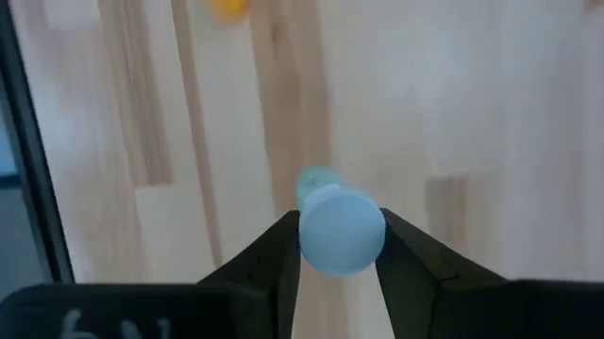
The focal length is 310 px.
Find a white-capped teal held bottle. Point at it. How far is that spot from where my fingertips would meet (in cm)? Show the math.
Where the fingertips would meet: at (336, 222), depth ≈ 10.9 cm
White-capped teal held bottle: at (337, 223), depth ≈ 8.4 cm
Ahead = object depth − fingertip depth = 8.4 − 10.9 = -2.5 cm
Right of the fingertips ≈ -0.2 cm
Down from the fingertips ≈ -0.4 cm
Straight-line distance = √(ahead² + right² + down²) = √((-2.5)² + (-0.2)² + (-0.4)²) = 2.5 cm
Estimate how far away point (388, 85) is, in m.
0.168
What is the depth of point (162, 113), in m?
0.179
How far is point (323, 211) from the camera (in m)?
0.084
